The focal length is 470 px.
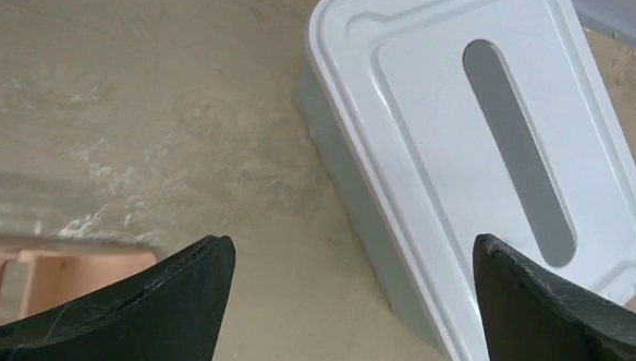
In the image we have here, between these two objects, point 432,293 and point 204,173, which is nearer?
point 432,293

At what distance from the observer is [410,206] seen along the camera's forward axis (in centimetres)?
27.9

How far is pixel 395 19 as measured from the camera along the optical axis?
28.6 cm

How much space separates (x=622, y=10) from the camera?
1.755ft

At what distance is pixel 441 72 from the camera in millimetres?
292

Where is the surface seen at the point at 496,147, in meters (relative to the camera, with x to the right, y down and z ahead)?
(0.119, -0.022, 0.300)

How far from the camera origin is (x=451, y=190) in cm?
28.8

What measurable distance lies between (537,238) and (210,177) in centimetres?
25.9

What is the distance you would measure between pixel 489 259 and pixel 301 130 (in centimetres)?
31.6

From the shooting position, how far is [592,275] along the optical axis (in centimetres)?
32.1

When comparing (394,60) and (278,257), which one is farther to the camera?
(278,257)

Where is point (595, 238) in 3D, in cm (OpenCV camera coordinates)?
(20.4, 4.3, 32.3)

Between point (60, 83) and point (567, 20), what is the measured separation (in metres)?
0.385

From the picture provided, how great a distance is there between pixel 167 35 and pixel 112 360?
358 millimetres

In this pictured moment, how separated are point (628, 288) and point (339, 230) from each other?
24.1 centimetres

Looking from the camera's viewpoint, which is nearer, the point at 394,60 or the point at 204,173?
the point at 394,60

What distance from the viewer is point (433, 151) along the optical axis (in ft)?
0.939

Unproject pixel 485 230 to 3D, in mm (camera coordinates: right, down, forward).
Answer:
(109, 33, 294)

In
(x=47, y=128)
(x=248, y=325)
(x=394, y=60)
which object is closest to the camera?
(x=394, y=60)

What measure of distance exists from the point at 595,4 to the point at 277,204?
1.519 ft

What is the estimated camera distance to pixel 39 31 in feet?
1.219

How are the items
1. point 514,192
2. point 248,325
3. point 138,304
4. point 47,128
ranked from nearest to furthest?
point 138,304
point 514,192
point 47,128
point 248,325

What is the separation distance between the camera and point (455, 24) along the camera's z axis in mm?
298
